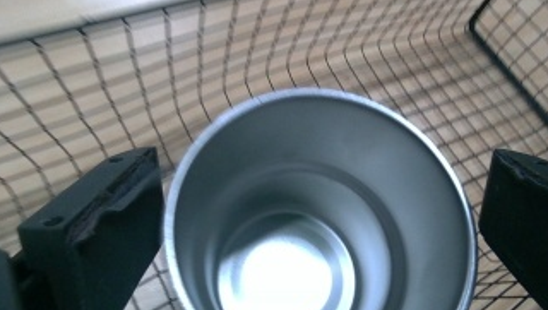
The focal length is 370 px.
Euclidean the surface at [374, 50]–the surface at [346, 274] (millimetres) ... 172
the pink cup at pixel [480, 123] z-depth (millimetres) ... not in view
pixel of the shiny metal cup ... [314, 249]
